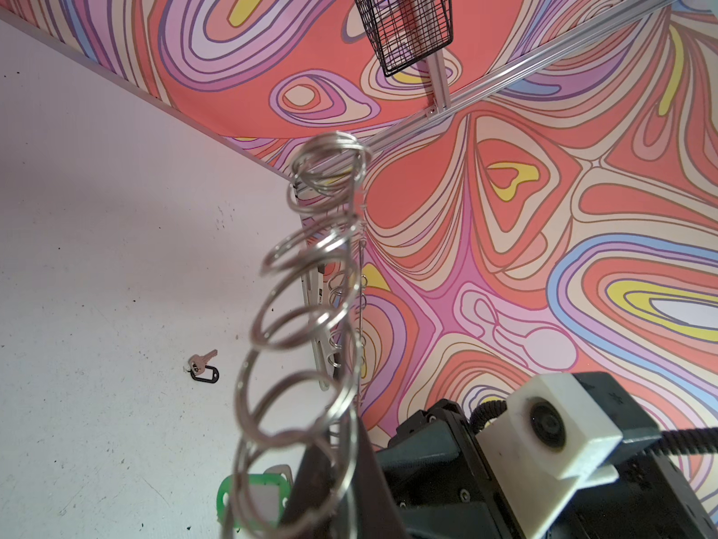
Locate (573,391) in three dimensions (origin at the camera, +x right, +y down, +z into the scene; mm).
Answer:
(94, 50, 141)

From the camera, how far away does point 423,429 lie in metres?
0.179

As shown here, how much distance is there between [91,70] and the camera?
1.311 ft

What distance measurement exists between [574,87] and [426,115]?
31.6 centimetres

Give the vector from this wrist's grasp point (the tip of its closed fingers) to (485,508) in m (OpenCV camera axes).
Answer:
(0.070, 0.061, 0.062)

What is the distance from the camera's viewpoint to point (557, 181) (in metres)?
0.695

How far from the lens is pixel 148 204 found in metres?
0.424

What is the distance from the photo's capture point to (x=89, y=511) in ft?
0.906

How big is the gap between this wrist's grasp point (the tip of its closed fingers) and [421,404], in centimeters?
74.1

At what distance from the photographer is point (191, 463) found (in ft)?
1.242

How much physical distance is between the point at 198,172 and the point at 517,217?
0.684m

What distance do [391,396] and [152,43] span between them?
83.3 cm

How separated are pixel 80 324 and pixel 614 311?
2.871 feet

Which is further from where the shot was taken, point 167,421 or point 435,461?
point 167,421

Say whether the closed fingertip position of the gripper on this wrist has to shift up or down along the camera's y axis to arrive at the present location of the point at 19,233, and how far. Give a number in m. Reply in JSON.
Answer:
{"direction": "up", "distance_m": 0.084}

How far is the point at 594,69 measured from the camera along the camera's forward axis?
2.255ft

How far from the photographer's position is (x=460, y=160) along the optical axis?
77.7 cm

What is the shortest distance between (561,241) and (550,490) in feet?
2.138

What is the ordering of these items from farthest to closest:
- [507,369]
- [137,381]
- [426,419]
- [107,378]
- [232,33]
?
[507,369] → [232,33] → [137,381] → [107,378] → [426,419]

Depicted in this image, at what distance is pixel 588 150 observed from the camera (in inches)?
26.66

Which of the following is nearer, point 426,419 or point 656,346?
point 426,419

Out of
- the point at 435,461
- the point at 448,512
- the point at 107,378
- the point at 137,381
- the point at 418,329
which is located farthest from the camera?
the point at 418,329

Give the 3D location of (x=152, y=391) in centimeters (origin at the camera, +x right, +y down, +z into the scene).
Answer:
(-25.8, 14.2, 35.8)

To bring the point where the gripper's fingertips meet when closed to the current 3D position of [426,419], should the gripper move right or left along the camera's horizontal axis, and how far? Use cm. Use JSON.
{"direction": "right", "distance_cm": 5.3}

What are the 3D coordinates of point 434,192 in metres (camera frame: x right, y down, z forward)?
(0.192, -0.186, 0.793)

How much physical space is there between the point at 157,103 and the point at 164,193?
0.174 metres

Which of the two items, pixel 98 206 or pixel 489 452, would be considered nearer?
pixel 489 452
